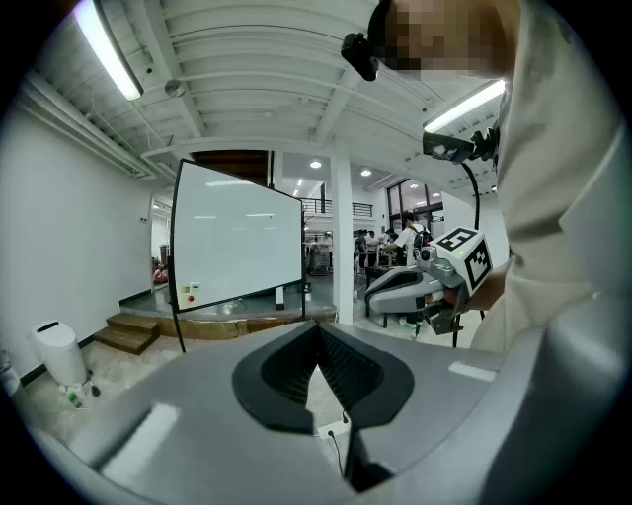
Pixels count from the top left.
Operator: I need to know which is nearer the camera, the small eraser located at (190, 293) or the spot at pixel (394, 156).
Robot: That's the small eraser located at (190, 293).
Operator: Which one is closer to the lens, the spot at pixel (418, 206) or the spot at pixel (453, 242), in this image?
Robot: The spot at pixel (453, 242) is nearer the lens.
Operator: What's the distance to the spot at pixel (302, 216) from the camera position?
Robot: Maybe 64.9 inches.
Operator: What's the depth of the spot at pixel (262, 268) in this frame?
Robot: Somewhere near 46.3 inches.
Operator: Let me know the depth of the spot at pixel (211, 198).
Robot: I'd estimate 32.3 inches.
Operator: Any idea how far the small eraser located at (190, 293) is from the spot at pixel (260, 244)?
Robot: My estimate is 25.0 inches.
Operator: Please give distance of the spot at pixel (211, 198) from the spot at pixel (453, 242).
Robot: Estimated: 44.5 inches.
